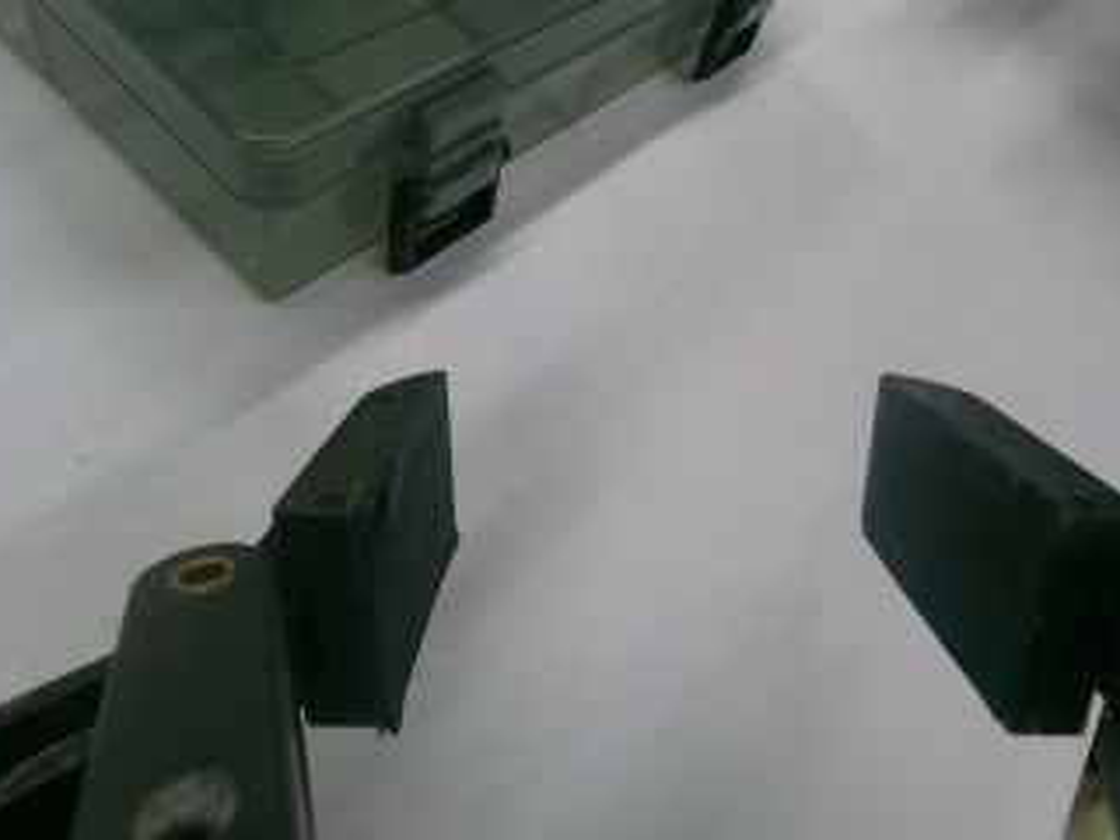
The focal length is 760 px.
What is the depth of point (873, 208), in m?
0.23
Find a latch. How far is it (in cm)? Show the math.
Position in the image: (442, 204)
Edge pixels: (425, 262), (478, 77)
Apparent size = √((478 − 425)² + (262 − 77)²) = 192 px
Physical size ≈ 4.0 cm
Depth = focal length × physical size ÷ apparent size = 760 × 4.0 ÷ 192 = 15.8 cm
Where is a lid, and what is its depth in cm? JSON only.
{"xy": [281, 82], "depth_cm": 11.8}
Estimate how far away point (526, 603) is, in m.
0.14
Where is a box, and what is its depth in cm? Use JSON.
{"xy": [320, 120], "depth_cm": 11.8}
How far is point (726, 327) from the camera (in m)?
0.19
